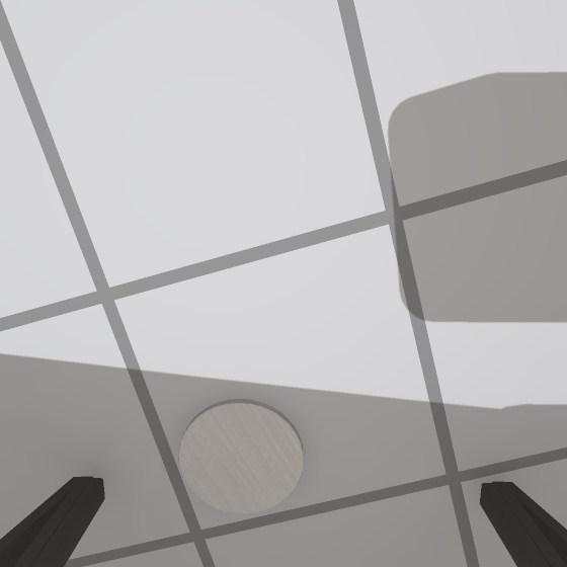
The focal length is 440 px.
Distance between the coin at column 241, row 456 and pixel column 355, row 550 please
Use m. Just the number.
0.033

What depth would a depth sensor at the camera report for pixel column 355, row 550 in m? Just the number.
0.092

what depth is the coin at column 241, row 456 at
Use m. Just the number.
0.086

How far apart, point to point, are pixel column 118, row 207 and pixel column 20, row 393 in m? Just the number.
0.042

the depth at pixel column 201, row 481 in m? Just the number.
0.087

